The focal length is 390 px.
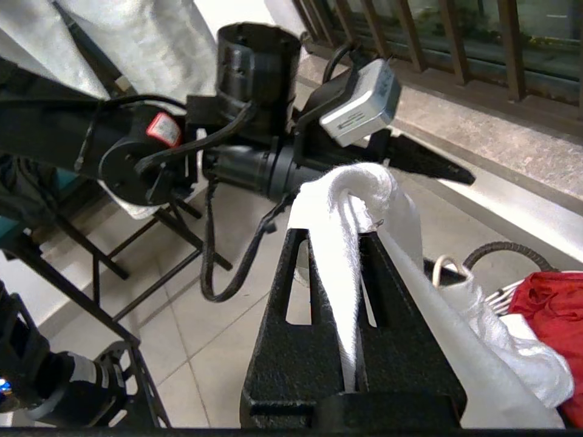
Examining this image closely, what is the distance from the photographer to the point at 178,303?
54.46 inches

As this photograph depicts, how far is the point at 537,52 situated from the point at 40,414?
2.907 feet

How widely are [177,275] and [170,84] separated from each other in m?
0.839

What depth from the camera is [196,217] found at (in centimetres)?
169.6

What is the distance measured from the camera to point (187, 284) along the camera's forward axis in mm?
1425

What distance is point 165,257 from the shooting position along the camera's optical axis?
62.63 inches

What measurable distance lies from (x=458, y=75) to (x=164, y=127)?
712 mm

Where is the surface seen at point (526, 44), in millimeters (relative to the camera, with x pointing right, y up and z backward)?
(387, 287, -643)

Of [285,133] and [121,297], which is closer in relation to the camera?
[285,133]

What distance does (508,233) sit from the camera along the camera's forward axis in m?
0.865

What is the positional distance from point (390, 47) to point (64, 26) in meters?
0.728

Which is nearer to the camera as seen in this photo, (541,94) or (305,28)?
(541,94)

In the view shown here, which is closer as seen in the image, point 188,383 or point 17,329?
point 17,329

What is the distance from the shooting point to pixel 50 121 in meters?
0.268

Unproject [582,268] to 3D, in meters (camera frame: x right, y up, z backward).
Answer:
(0.536, -0.092, -0.716)

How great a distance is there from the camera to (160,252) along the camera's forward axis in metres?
1.626

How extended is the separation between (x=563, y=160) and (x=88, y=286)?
1.610 meters

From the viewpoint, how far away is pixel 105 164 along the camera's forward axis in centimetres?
27.8

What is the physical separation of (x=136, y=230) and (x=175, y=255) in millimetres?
226

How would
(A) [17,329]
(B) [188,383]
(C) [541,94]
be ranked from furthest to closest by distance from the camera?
(B) [188,383] → (C) [541,94] → (A) [17,329]

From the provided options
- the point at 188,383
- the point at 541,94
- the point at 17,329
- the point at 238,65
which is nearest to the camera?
the point at 238,65

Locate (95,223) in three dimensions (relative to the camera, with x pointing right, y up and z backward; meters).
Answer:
(-0.781, -0.020, -1.565)

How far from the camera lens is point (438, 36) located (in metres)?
0.827
